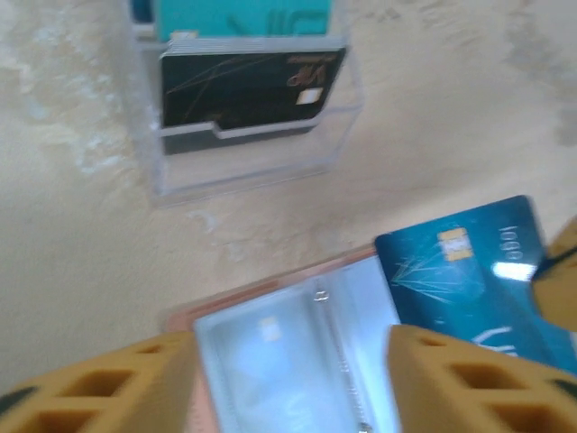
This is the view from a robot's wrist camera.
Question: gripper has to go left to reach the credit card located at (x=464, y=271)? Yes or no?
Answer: No

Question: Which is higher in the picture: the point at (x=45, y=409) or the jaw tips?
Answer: The jaw tips

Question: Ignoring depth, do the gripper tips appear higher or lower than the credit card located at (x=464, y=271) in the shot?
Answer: Lower

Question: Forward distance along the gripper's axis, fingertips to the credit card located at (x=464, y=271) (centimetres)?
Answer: 3.2

